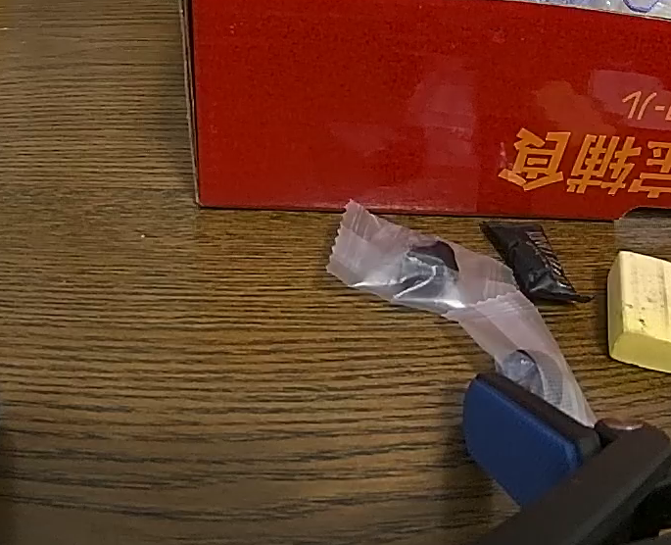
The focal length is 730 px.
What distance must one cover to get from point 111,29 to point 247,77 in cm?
14.8

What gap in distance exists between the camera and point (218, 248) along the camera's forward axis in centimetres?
19.8

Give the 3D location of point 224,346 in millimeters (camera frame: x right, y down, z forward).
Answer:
(-26, 18, 173)

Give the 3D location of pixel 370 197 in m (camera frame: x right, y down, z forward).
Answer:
(0.010, -0.021, 0.207)

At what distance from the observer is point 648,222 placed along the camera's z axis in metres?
0.223

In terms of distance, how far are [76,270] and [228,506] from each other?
0.080 metres

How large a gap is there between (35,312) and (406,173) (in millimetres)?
105

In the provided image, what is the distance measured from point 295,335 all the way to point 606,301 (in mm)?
88

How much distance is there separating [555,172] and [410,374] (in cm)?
7.6

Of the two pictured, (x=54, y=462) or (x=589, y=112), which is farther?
(x=589, y=112)

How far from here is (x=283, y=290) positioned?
188mm

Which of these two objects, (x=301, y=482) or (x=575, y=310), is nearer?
(x=301, y=482)

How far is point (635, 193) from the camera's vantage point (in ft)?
0.694

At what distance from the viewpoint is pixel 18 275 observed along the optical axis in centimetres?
18.1

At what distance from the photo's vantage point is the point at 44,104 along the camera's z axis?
0.245 m

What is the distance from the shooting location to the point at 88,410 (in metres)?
0.154

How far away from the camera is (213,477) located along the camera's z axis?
14.6 cm

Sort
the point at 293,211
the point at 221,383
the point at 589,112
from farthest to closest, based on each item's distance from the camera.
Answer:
the point at 293,211 → the point at 589,112 → the point at 221,383

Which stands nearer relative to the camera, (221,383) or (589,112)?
(221,383)

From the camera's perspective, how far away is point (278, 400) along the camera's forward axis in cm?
16.3

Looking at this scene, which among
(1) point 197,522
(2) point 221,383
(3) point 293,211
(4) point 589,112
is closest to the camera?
(1) point 197,522

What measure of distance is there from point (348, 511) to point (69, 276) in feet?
0.311

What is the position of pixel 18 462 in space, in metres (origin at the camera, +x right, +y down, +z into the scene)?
(-0.066, 0.042, 0.142)
